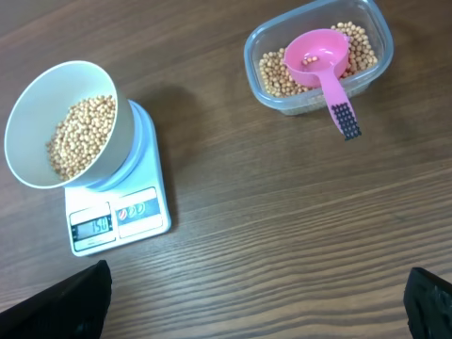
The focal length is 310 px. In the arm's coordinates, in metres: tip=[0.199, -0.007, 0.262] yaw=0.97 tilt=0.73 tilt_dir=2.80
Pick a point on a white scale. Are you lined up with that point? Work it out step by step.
White scale: pixel (116, 208)
Where the gripper would land if lowered vertically: (313, 260)
Error right in the image ~ -0.262 m
Error up in the image ~ 0.065 m
Image right, in the arm's axes = (cos(yaw), sin(yaw)) = (cos(0.97), sin(0.97)) = (0.565, 0.825)
Image up, in the arm's axes = (-sin(yaw), cos(yaw)) = (-0.825, 0.565)
Move = error right * image right + error up * image up = -0.262 * (0.565, 0.825) + 0.065 * (-0.825, 0.565) = (-0.202, -0.179) m
Goal = tip + move = (0.199, -0.007) + (-0.202, -0.179) = (-0.003, -0.186) m
Distance to move = sqrt((-0.202)**2 + (-0.179)**2) = 0.270 m
Lined up (within 0.02 m)? 0.270 >= 0.02, so no
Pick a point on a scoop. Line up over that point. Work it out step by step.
Scoop: pixel (321, 45)
Where the gripper would land if lowered vertically: (313, 260)
Error right in the image ~ 0.024 m
Error up in the image ~ 0.255 m
Image right, in the arm's axes = (cos(yaw), sin(yaw)) = (cos(0.97), sin(0.97)) = (0.565, 0.825)
Image up, in the arm's axes = (-sin(yaw), cos(yaw)) = (-0.825, 0.565)
Move = error right * image right + error up * image up = 0.024 * (0.565, 0.825) + 0.255 * (-0.825, 0.565) = (-0.197, 0.164) m
Goal = tip + move = (0.199, -0.007) + (-0.197, 0.164) = (0.002, 0.157) m
Distance to move = sqrt((-0.197)**2 + 0.164**2) = 0.256 m
Lined up to begin with (within 0.02 m)? 0.256 >= 0.02, so no
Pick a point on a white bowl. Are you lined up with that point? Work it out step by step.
White bowl: pixel (76, 80)
Where the gripper would land if lowered vertically: (313, 260)
Error right in the image ~ -0.306 m
Error up in the image ~ 0.234 m
Image right, in the arm's axes = (cos(yaw), sin(yaw)) = (cos(0.97), sin(0.97)) = (0.565, 0.825)
Image up, in the arm's axes = (-sin(yaw), cos(yaw)) = (-0.825, 0.565)
Move = error right * image right + error up * image up = -0.306 * (0.565, 0.825) + 0.234 * (-0.825, 0.565) = (-0.366, -0.120) m
Goal = tip + move = (0.199, -0.007) + (-0.366, -0.120) = (-0.167, -0.127) m
Distance to move = sqrt((-0.366)**2 + (-0.120)**2) = 0.385 m
Lined up (within 0.02 m)? 0.385 >= 0.02, so no
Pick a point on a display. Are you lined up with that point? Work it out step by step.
Display: pixel (93, 227)
Where the gripper would land if lowered vertically: (313, 260)
Error right in the image ~ -0.296 m
Error up in the image ~ 0.041 m
Image right, in the arm's axes = (cos(yaw), sin(yaw)) = (cos(0.97), sin(0.97)) = (0.565, 0.825)
Image up, in the arm's axes = (-sin(yaw), cos(yaw)) = (-0.825, 0.565)
Move = error right * image right + error up * image up = -0.296 * (0.565, 0.825) + 0.041 * (-0.825, 0.565) = (-0.201, -0.221) m
Goal = tip + move = (0.199, -0.007) + (-0.201, -0.221) = (-0.002, -0.228) m
Distance to move = sqrt((-0.201)**2 + (-0.221)**2) = 0.299 m
Lined up (within 0.02 m)? 0.299 >= 0.02, so no
